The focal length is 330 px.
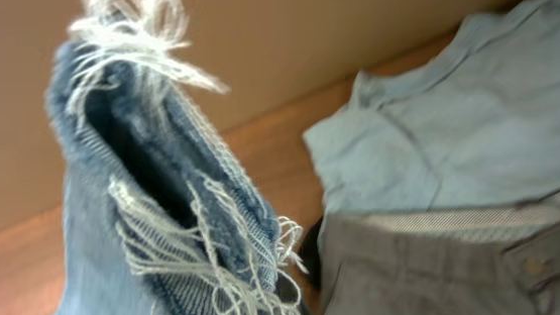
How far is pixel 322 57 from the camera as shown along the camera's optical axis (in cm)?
44.8

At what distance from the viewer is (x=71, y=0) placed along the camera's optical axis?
0.929ft

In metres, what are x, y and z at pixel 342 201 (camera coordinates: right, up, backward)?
(0.077, -0.055, -0.410)

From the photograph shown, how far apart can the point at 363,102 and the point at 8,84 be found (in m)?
0.42

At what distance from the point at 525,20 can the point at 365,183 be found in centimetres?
30.6

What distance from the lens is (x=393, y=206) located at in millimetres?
394

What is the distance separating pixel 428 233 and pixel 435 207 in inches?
1.29

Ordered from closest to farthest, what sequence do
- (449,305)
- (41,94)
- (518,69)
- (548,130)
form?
(449,305) → (41,94) → (548,130) → (518,69)

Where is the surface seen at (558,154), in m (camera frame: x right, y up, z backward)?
(0.306, 0.003, -0.375)

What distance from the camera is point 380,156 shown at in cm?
41.9

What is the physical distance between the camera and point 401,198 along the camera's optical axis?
394mm

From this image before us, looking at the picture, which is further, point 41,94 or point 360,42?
point 360,42

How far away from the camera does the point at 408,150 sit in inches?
16.33

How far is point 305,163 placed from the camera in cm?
47.0

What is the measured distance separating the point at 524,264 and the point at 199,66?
40.9 centimetres

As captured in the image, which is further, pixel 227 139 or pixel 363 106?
pixel 227 139

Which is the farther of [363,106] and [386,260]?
[363,106]

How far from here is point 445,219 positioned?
0.37m

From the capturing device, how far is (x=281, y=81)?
1.526 ft

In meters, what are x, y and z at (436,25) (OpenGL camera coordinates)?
(0.216, 0.182, -0.466)

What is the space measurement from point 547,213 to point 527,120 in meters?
0.11

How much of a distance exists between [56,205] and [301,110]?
0.46 meters

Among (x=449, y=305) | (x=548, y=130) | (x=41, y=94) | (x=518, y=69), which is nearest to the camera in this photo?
(x=449, y=305)
